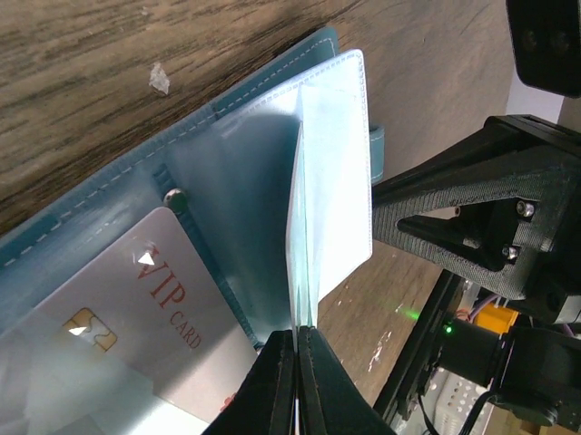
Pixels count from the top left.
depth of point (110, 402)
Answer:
It's about 8.2 centimeters away.
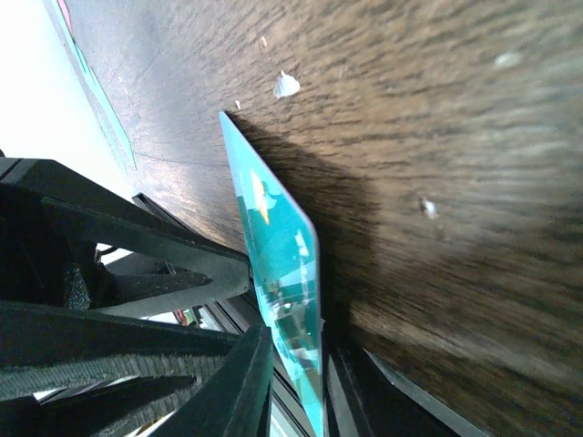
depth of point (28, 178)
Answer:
It's about 10.5 centimeters away.
